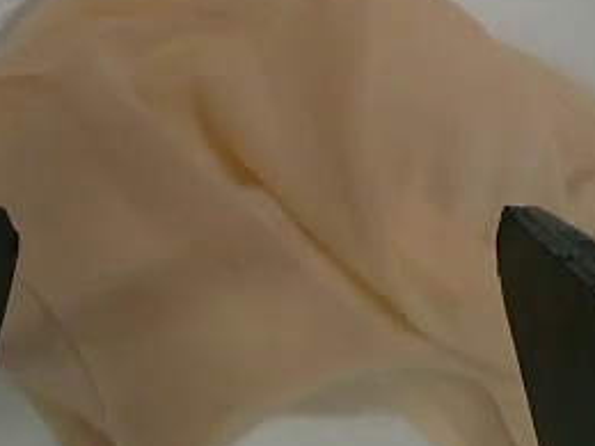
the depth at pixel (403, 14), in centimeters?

That's 24.6 cm.

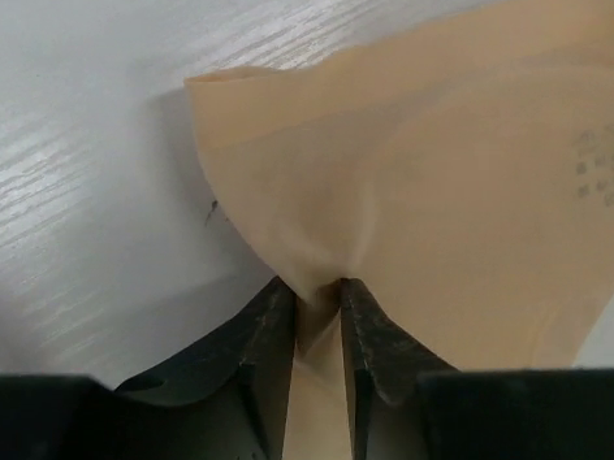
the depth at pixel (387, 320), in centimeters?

That's 10.6 cm.

